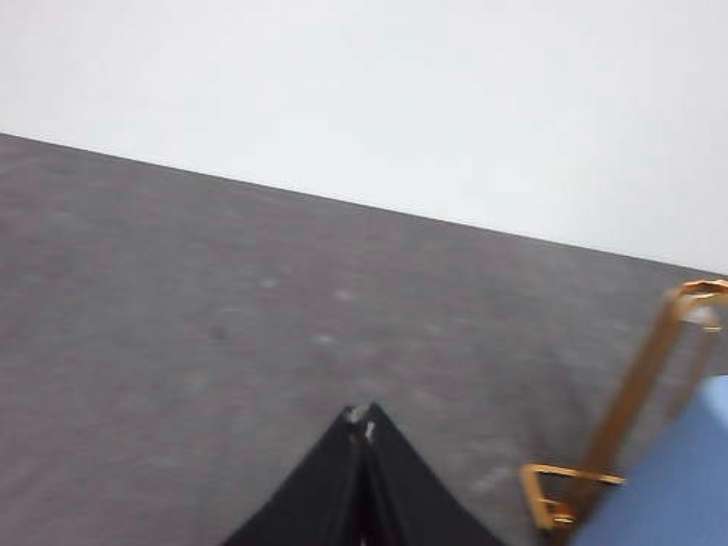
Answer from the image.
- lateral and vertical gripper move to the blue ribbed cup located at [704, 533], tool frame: Right 13.4 centimeters; down 12.3 centimeters
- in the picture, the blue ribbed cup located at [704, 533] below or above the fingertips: Below
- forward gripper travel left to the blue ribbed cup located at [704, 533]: 11.1 centimeters
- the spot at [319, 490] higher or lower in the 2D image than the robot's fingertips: Lower
